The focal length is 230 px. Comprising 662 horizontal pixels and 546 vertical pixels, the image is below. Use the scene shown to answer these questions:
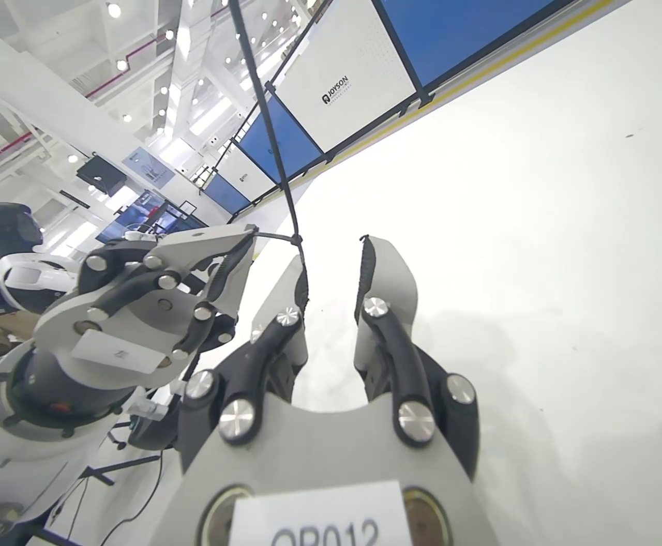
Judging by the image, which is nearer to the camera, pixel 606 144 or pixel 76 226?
pixel 606 144

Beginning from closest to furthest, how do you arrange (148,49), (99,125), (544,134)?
(544,134) < (99,125) < (148,49)

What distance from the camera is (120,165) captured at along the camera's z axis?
288.7cm

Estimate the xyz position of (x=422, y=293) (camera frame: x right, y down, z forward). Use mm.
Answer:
(64, 31, 195)

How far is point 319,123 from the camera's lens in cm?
244.6

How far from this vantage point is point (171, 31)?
368.2 centimetres

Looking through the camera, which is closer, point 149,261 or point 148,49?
point 149,261

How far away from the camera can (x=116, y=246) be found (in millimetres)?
117

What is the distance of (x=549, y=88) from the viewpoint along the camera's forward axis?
241mm

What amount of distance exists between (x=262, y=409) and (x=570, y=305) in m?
0.160

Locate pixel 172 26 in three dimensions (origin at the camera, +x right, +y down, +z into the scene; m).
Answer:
(-2.756, -3.654, 3.637)

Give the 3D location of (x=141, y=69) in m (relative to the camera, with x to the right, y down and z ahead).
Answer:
(-3.275, -2.997, 3.662)

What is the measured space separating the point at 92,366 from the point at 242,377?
0.408 ft

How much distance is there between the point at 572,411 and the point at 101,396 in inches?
9.97

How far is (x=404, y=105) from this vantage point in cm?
214.2

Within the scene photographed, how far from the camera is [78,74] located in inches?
121.56

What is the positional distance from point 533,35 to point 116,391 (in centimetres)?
215.3

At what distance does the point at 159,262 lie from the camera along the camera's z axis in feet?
0.373

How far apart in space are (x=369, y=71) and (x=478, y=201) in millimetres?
2362

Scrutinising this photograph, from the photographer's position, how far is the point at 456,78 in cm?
179.9

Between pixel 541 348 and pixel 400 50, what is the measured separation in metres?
2.360

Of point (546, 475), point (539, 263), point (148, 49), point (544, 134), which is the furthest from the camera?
point (148, 49)

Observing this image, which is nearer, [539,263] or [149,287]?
[149,287]
